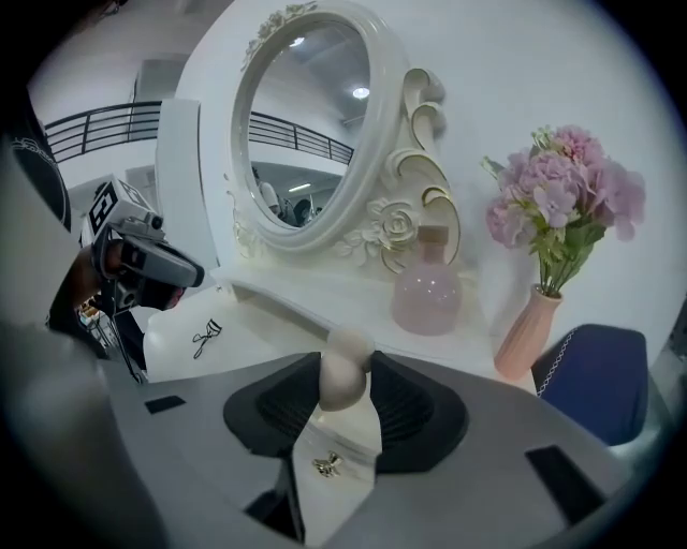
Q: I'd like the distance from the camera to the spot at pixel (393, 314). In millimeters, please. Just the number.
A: 189
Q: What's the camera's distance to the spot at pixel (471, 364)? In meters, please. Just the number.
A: 0.114
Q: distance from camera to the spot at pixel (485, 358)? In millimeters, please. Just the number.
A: 112
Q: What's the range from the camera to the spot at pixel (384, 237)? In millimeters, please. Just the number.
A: 233
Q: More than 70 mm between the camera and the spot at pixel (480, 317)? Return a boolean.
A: True
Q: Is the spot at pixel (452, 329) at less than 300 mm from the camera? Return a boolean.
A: True
